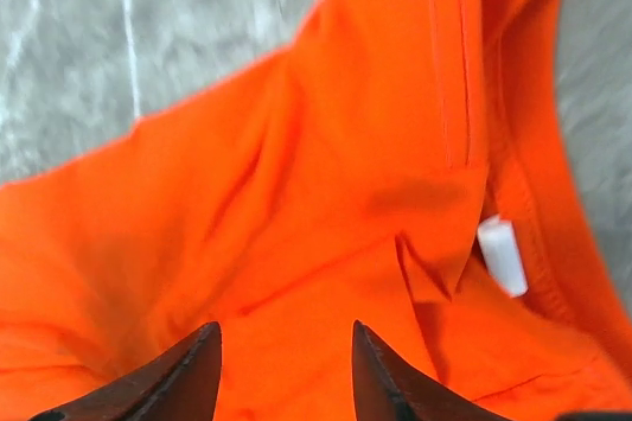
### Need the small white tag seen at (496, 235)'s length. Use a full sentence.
In real life, the small white tag seen at (496, 235) is about 0.028 meters long.

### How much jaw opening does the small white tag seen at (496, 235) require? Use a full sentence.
For the small white tag seen at (496, 235), the width is 0.011 meters.

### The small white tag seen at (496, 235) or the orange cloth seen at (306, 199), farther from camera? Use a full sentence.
Comparing how far the small white tag seen at (496, 235) and the orange cloth seen at (306, 199) are from the camera, the farther is the orange cloth.

